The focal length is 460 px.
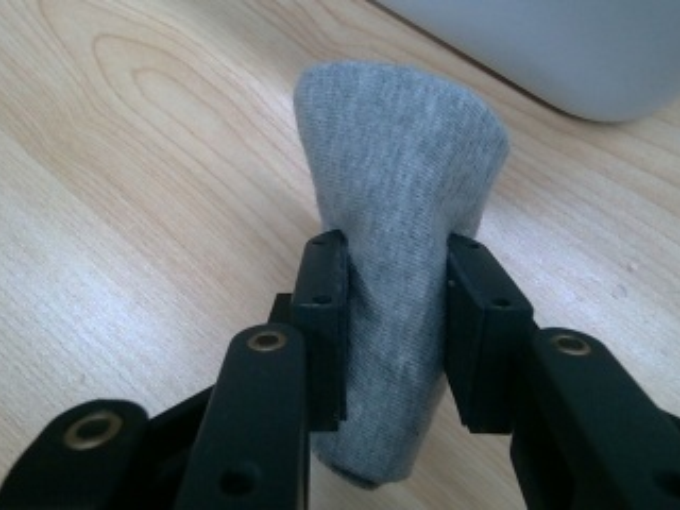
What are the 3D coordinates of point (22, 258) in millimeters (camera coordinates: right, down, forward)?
(-104, 1, 154)

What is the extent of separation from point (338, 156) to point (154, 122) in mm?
97

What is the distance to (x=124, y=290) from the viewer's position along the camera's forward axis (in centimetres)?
15.0

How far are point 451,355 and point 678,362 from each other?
0.099 meters

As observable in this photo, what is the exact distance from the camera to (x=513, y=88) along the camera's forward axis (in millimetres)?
161

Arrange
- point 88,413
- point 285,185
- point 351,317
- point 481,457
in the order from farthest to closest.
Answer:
point 285,185
point 481,457
point 351,317
point 88,413

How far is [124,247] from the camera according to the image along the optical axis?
15.3cm

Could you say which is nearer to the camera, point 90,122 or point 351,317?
point 351,317

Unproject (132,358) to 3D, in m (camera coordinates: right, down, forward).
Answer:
(-0.064, 0.032, 0.145)

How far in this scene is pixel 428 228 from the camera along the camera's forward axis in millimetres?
92

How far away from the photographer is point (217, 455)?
0.051 metres

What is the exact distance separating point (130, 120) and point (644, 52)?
0.159 m

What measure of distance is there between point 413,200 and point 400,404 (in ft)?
0.131

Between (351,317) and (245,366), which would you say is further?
(351,317)

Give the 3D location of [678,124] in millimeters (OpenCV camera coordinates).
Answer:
(119, -46, 157)

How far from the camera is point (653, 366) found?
5.47 inches

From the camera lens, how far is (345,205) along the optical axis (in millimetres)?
98

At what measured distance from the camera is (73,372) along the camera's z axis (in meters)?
0.145

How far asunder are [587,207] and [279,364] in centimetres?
12.9

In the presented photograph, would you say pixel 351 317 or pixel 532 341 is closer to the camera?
pixel 532 341

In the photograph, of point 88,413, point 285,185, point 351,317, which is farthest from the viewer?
point 285,185

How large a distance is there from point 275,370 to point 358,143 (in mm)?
49

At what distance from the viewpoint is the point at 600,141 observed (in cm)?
15.6
